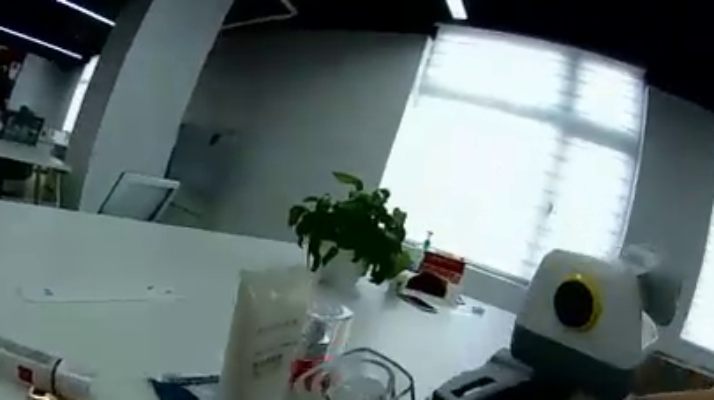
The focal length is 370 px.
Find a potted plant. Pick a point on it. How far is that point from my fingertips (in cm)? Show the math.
Where the fingertips would meet: at (348, 391), depth: about 12.4 cm
Potted plant: at (348, 228), depth: about 103.5 cm
Ahead = object depth - fingertip depth = 103.5 - 12.4 = 91.1 cm
Right of the fingertips: about -1.9 cm
Down from the fingertips: about -10.5 cm
Straight-line distance = sqrt(ahead^2 + right^2 + down^2) = sqrt(91.1^2 + (-1.9)^2 + (-10.5)^2) = 91.7 cm
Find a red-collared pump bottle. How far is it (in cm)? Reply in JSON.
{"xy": [321, 346], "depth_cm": 22.1}
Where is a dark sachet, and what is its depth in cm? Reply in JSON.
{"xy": [185, 399], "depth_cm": 31.9}
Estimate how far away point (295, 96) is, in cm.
291.9
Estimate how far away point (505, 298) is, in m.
2.255
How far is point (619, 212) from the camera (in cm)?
196.2
